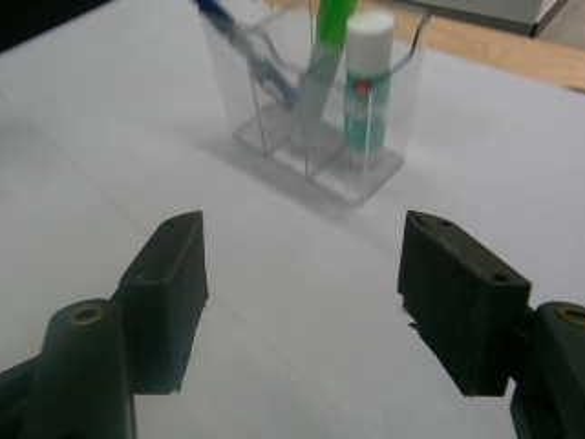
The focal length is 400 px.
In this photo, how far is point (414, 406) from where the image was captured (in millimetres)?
183

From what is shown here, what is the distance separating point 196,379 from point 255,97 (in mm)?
174

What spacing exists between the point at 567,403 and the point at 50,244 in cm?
29.4

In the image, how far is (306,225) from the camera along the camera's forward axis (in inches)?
10.02

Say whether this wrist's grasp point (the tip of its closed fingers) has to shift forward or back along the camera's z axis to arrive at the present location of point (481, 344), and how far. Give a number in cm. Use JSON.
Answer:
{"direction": "back", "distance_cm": 3.9}

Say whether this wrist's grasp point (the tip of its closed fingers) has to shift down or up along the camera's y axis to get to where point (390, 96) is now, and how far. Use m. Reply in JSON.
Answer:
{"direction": "up", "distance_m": 0.072}

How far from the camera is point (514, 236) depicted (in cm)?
23.5

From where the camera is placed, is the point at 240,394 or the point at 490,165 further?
the point at 490,165

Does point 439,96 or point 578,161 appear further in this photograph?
point 439,96

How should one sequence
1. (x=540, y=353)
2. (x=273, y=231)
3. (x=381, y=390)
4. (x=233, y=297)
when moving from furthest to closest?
(x=273, y=231) > (x=233, y=297) > (x=381, y=390) > (x=540, y=353)

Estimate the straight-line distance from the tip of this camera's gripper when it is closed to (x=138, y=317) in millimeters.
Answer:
53

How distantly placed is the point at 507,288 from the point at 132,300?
0.065m

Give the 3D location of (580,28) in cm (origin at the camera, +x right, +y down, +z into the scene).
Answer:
(104.3, -69.5, 150.1)

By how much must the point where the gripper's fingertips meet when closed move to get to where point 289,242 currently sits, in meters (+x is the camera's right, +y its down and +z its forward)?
(-0.004, 0.008, 0.135)

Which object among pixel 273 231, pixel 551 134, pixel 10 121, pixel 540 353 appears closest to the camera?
pixel 540 353

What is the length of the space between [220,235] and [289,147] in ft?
0.249

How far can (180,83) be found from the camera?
38.2 cm

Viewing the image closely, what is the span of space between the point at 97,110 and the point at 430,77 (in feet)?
0.996

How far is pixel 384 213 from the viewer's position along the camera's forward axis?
0.256 meters

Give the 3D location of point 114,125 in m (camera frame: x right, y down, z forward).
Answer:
(-0.161, -0.085, 0.349)

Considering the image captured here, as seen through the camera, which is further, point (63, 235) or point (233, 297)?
point (63, 235)

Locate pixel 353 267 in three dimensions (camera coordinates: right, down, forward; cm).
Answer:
(3.5, 2.8, 23.2)

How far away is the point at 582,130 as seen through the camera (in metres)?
0.285

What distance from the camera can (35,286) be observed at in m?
0.245

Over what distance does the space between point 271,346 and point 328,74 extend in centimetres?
16.3

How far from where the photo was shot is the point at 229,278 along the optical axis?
235 mm

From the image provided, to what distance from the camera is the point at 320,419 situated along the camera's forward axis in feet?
0.599
